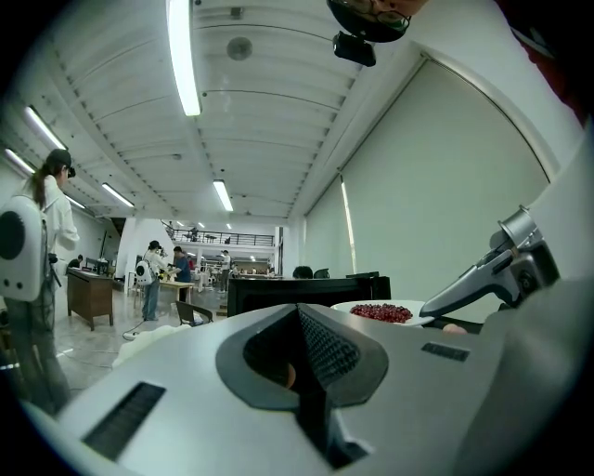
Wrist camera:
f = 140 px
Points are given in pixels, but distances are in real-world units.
Quick check: how far is the spot at (x=398, y=248) from the spot at (x=331, y=224)?
Answer: Roughly 135 centimeters.
Which is at less depth: the spot at (x=355, y=184) or the spot at (x=253, y=228)?
Answer: the spot at (x=355, y=184)
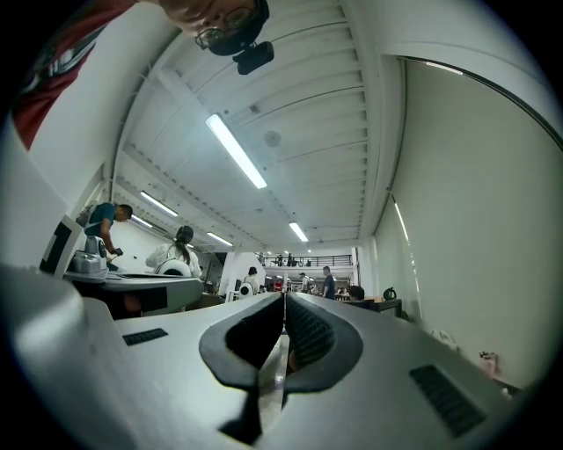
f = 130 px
Quick check: how far is the spot at (x=257, y=129) from the spot at (x=244, y=154)?
Answer: Roughly 48 centimeters.
Which is at less depth: the spot at (x=344, y=159) or the spot at (x=257, y=129)?
Answer: the spot at (x=257, y=129)
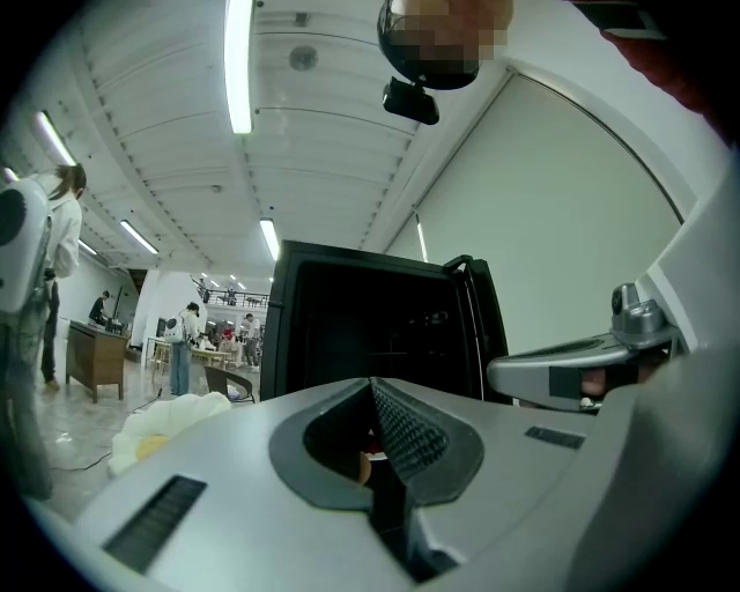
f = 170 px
Quick check: how far is the spot at (x=423, y=137) from the spot at (x=256, y=178)?
Answer: Roughly 227 centimeters.
Which is at less depth: the spot at (x=509, y=326) or the spot at (x=232, y=207)?
Answer: the spot at (x=509, y=326)
